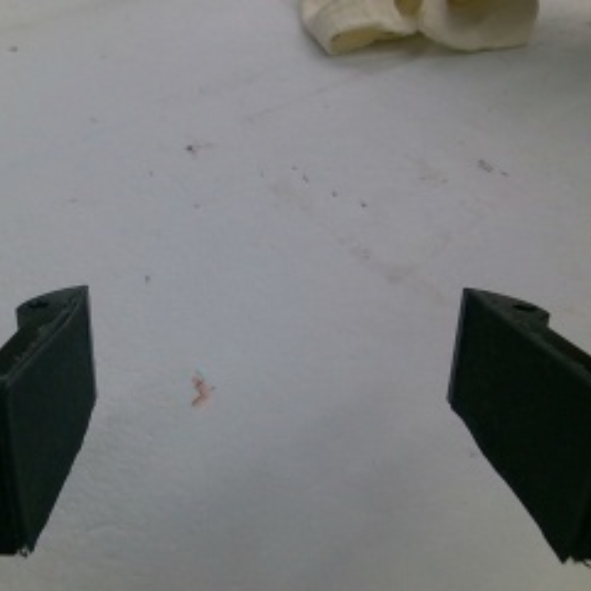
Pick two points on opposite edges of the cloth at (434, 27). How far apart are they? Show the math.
Physical span ≈ 15.0 cm
Edge pixels: (306, 27), (533, 27)
Span in pixels = 533 - 306 = 227 px
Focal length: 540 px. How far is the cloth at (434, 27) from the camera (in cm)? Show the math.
Depth = focal length * physical span / span in pixels = 540 * 15.0 / 227 = 35.7 cm
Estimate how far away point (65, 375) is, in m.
0.09
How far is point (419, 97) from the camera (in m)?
0.31
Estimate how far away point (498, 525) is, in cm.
15.2
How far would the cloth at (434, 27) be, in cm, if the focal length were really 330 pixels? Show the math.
Depth = focal length * physical span / span in pixels = 330 * 15.0 / 227 = 21.8 cm
